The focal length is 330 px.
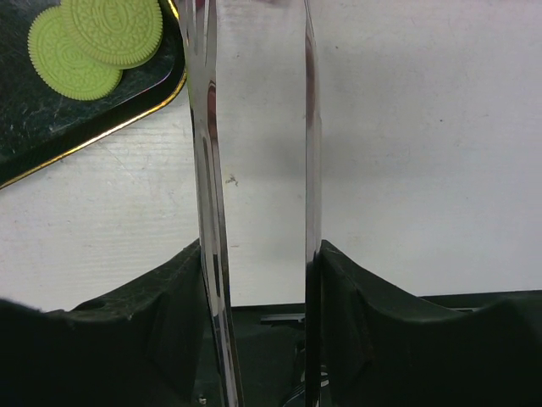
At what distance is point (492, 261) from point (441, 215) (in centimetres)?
6.9

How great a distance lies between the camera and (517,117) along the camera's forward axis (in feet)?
0.690

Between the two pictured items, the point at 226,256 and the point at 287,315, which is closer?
the point at 226,256

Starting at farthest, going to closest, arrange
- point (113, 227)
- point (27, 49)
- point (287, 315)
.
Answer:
point (287, 315) > point (113, 227) > point (27, 49)

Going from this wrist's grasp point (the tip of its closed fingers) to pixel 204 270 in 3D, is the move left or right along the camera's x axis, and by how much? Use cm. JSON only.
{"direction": "left", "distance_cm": 2.1}

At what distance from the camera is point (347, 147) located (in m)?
0.210

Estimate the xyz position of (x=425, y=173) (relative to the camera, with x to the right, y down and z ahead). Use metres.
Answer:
(0.105, -0.019, 0.222)

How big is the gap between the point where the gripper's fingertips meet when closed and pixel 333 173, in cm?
8.9

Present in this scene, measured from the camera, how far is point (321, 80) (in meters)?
0.190

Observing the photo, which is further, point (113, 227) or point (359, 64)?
point (113, 227)

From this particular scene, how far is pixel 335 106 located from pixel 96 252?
0.185m

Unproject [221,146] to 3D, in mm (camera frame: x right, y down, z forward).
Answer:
(-29, -34, 203)

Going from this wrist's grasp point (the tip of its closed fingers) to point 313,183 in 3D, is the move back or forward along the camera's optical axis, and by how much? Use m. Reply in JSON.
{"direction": "forward", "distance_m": 0.070}

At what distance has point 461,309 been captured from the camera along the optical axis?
280 millimetres

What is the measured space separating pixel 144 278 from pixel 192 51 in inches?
5.12

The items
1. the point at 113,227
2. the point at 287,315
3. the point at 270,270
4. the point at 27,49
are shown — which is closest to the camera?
the point at 27,49

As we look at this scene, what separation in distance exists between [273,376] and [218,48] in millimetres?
271

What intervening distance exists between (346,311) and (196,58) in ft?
0.502

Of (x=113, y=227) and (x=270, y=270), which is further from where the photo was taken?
(x=270, y=270)

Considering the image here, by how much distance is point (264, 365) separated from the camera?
0.293m

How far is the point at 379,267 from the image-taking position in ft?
0.835

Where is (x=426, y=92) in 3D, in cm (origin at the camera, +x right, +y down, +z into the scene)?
(9.4, -6.6, 19.9)

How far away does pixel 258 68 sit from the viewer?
0.185 m

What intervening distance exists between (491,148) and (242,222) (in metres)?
0.173

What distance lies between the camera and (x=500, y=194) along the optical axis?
23.5 cm

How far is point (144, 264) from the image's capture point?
23.5 cm

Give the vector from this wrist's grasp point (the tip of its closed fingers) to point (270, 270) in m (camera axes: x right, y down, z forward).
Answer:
(0.004, 0.032, 0.098)
